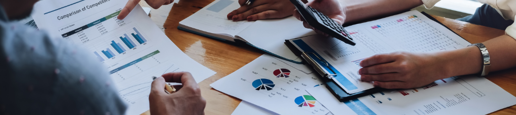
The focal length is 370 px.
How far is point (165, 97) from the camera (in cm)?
54.5
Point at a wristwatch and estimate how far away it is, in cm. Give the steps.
Location: (484, 58)
Opposite edges: (480, 43), (486, 74)
Apparent span = sqrt((486 - 480)^2 + (74 - 43)^2) = 32 px
True span: about 6.0 cm
Distance from the camera = focal length * true span / apparent span = 370 * 6.0 / 32 = 69.4 cm
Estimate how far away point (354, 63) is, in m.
0.711
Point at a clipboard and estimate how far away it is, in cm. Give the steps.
Location: (330, 74)
Opposite edges: (303, 63), (456, 34)
Apparent span = sqrt((456 - 303)^2 + (63 - 34)^2) = 156 px
True span: about 28.1 cm
Distance from the camera = focal length * true span / apparent span = 370 * 28.1 / 156 = 66.6 cm
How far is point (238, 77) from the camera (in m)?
0.687
